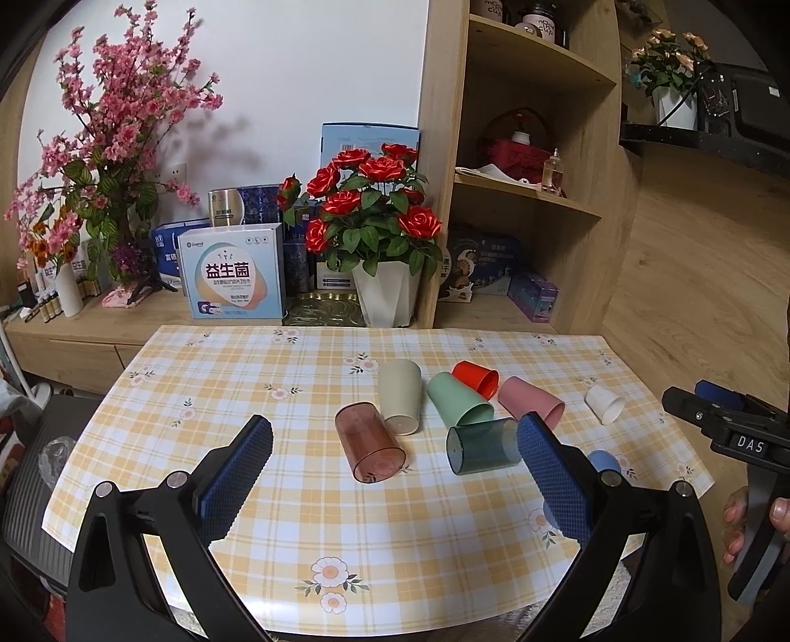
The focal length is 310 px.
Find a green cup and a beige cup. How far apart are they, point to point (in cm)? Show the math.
Green cup: pixel (457, 405), depth: about 41.9 cm
Beige cup: pixel (400, 401), depth: about 42.7 cm
Gap in the image plane: about 8.1 cm
Depth gap = 42.7 - 41.9 = 0.8 cm
Total distance = sqrt(gap in the image plane^2 + depth gap^2) = sqrt(8.1^2 + 0.8^2) = 8.1 cm
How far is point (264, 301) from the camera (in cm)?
73.0
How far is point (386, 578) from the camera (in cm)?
24.7
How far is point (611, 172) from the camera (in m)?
0.540
